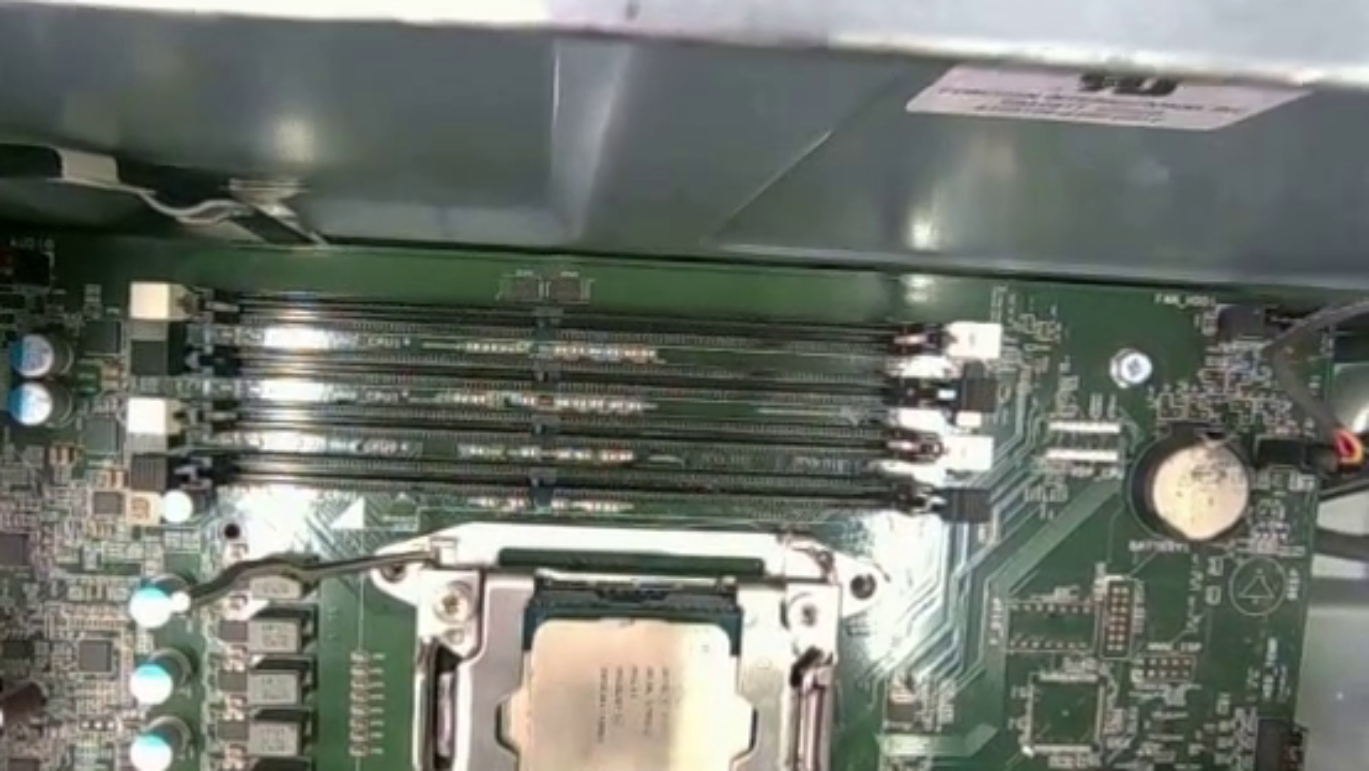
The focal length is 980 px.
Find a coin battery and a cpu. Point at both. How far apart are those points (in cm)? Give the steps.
Coin battery: at (1192, 488), depth ≈ 19.6 cm
Cpu: at (628, 703), depth ≈ 19.2 cm
Difference across the image ≈ 12.2 cm
Depth difference = 19.6 - 19.2 = 0.4 cm
Straight-line distance = √(difference across the image² + depth difference²) = √(12.2² + 0.4²) = 12.2 cm
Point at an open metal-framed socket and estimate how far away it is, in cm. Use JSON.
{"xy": [450, 712], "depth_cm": 19.3}
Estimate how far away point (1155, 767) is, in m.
0.207
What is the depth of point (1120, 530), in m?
0.202
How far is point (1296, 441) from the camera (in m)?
0.194
